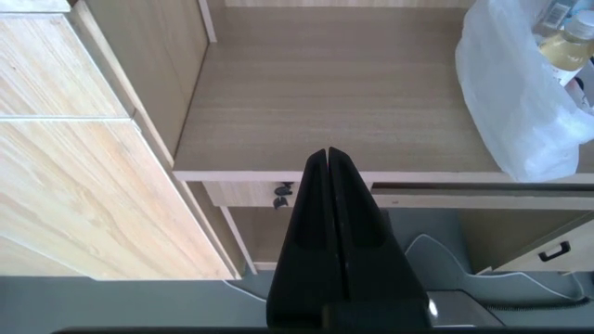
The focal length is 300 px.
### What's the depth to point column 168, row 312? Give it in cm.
107.3

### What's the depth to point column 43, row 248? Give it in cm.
86.3

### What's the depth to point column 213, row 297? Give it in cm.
109.5

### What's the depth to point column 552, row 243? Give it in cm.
79.2

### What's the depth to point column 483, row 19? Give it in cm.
53.5

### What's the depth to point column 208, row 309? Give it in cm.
107.3

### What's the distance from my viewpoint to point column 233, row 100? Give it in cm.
57.2

